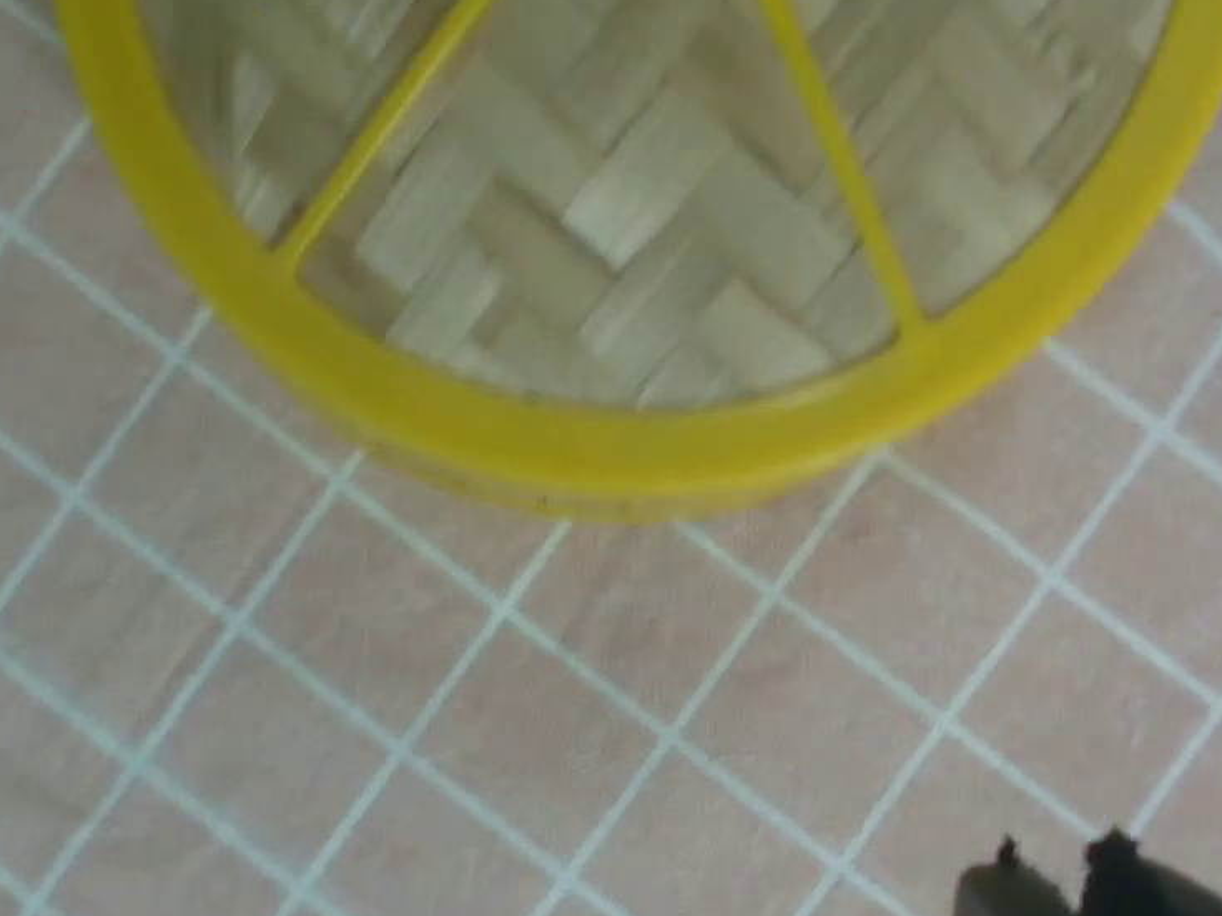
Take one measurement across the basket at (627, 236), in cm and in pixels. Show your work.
True size ≈ 17.5 cm
Opposite edges: (172, 254), (1126, 254)
Size in the image = 1126 - 172 = 954 px
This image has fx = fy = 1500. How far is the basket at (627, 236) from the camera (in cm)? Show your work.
Distance = focal length * true size / size in the image = 1500 * 17.5 / 954 = 27.5 cm
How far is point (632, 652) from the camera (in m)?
0.354
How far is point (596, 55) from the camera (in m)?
0.272
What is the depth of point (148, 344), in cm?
36.3
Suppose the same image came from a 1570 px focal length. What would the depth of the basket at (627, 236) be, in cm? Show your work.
Distance = focal length * true size / size in the image = 1570 * 17.5 / 954 = 28.8 cm
